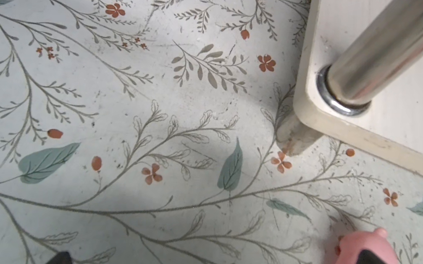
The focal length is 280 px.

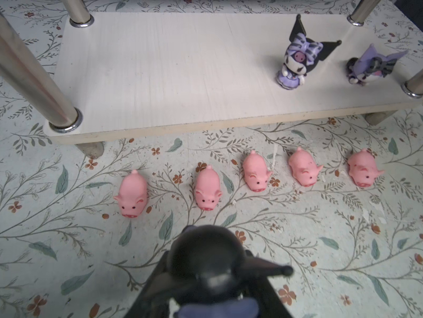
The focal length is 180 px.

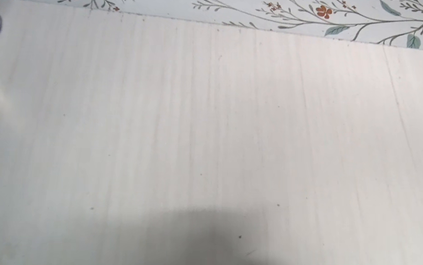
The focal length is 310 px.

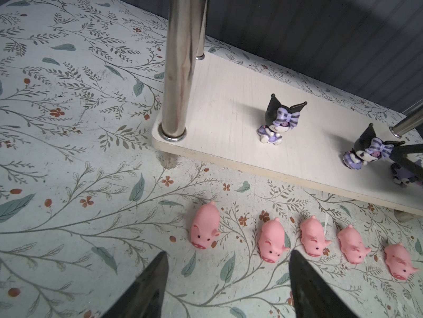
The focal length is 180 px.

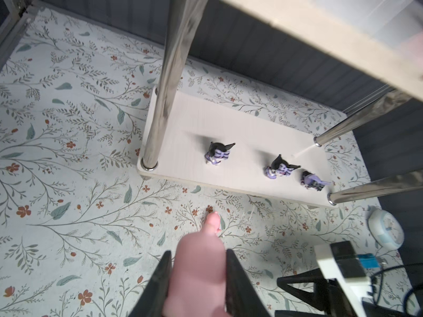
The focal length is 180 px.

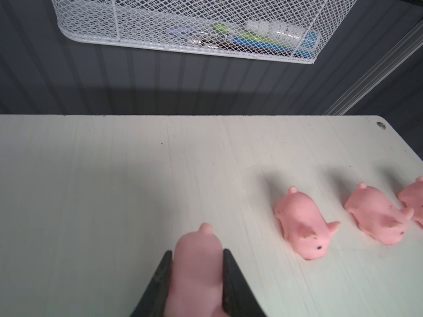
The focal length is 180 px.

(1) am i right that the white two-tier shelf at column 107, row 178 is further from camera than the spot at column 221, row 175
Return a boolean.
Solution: false
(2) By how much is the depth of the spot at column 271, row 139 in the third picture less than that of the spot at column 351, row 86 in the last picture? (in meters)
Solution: 0.488 metres
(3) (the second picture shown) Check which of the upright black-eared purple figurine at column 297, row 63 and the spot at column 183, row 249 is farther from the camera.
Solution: the upright black-eared purple figurine at column 297, row 63
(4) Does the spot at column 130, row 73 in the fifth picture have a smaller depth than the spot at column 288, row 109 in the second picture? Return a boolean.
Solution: false
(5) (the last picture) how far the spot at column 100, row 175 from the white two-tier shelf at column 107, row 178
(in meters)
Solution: roughly 0.006 metres
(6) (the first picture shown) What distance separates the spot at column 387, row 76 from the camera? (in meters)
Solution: roughly 0.121 metres
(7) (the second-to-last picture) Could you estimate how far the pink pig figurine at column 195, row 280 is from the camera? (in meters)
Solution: roughly 0.078 metres
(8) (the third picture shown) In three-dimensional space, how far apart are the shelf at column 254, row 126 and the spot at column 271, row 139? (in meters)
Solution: roughly 0.010 metres
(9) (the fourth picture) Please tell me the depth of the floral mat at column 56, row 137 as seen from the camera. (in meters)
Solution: roughly 0.240 metres
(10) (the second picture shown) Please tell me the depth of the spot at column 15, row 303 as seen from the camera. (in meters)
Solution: roughly 0.167 metres
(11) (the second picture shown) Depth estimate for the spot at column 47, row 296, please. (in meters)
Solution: roughly 0.173 metres
